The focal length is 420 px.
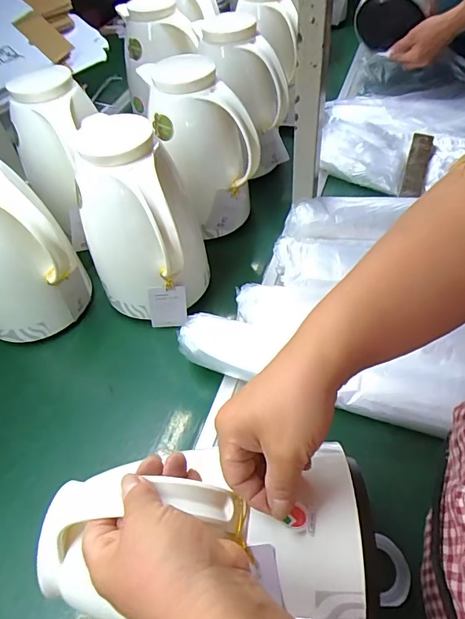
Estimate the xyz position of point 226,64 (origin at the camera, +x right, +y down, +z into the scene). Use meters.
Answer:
(-0.010, -0.411, 0.711)

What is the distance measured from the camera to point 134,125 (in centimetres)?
51.4

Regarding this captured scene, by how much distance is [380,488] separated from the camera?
0.455 metres

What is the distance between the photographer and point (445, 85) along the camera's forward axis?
991 millimetres

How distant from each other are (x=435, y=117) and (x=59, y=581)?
3.319ft

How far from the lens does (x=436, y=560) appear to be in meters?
0.311

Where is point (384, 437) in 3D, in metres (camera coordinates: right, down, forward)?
(0.175, 0.147, 0.487)

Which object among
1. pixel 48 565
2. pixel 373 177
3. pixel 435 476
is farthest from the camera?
pixel 373 177

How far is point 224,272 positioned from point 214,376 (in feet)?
0.816

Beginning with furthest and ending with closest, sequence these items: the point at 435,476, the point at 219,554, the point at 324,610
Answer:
1. the point at 435,476
2. the point at 324,610
3. the point at 219,554

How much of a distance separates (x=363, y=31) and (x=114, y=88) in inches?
27.10

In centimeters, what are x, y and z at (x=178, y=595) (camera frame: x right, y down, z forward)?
(-2.6, 13.5, 20.0)

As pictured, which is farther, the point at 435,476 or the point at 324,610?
the point at 435,476

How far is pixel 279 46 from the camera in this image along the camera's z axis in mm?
884

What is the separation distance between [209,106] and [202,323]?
298mm

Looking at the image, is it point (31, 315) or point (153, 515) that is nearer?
point (153, 515)

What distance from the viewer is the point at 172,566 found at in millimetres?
207

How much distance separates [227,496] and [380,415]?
0.253 metres

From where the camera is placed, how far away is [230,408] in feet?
0.907

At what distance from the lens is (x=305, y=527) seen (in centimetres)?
28.9

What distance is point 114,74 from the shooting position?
1182 mm

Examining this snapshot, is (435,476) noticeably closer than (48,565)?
No

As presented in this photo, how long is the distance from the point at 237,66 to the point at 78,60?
45.3 cm
